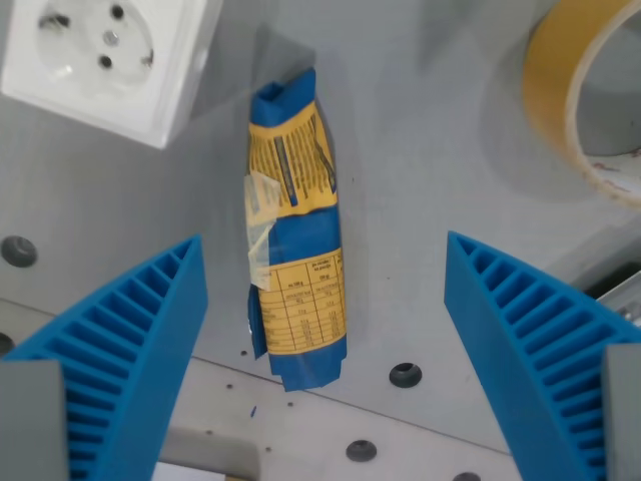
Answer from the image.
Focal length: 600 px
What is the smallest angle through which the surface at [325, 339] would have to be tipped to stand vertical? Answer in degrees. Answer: 71
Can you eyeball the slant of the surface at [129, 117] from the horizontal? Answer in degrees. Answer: 5
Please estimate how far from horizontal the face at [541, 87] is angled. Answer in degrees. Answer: 89
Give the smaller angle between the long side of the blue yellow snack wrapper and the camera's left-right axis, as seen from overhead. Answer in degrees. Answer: 89
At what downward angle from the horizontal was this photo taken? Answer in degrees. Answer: 64
